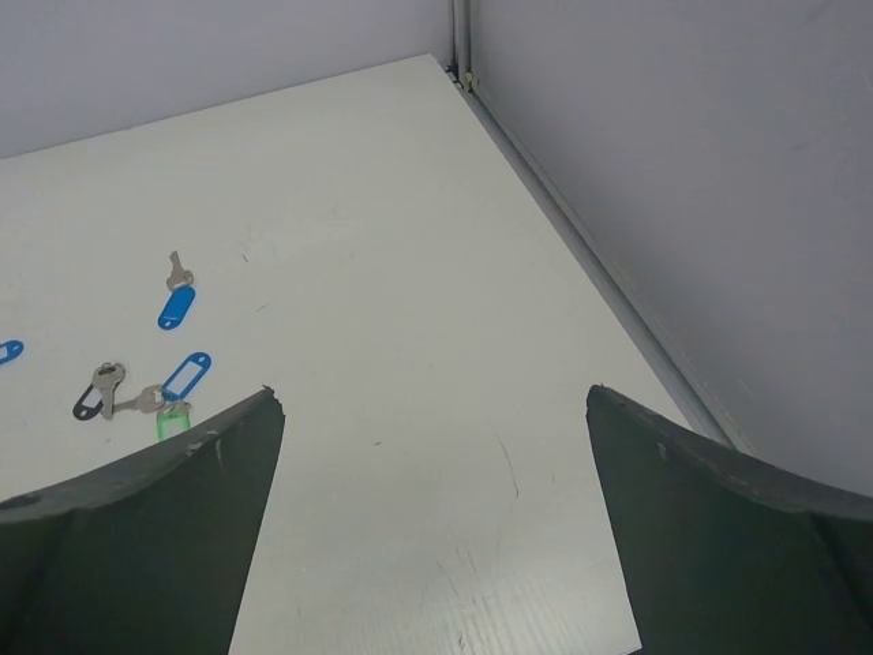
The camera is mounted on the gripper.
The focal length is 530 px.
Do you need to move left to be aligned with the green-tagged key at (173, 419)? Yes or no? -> yes
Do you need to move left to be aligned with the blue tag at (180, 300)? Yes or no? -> yes
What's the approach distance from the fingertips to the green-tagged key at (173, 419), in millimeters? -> Approx. 131 millimeters.
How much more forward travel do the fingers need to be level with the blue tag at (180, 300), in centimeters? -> 25.1 centimeters ahead.
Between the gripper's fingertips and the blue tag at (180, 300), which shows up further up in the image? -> In the image, the blue tag at (180, 300) appears further up.
